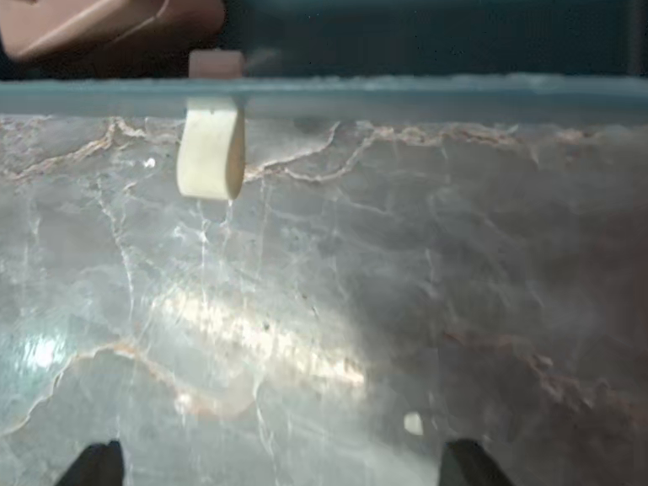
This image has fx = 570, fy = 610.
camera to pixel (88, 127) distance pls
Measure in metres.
0.178 metres
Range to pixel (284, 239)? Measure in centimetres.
16.0 centimetres
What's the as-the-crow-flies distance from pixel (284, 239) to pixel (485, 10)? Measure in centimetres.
7.6 centimetres
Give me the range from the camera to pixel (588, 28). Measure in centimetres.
13.0 centimetres
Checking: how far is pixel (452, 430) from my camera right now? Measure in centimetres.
15.2 centimetres
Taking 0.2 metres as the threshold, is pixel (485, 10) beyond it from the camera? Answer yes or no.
no
